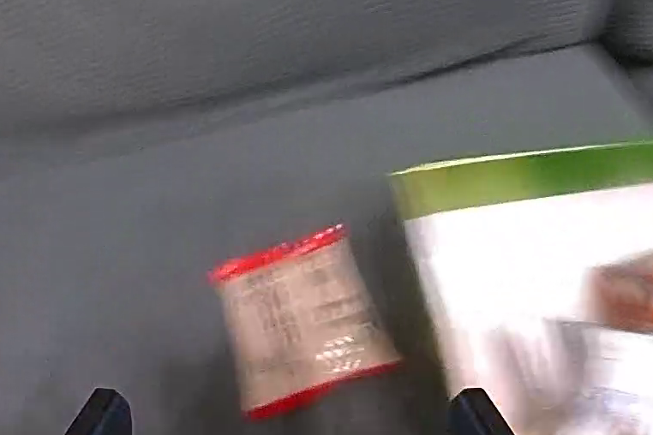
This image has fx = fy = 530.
[request] How wide is the red-edged packet from the gripper's point of view in cm?
[reply] I'd put it at 7.5 centimeters.
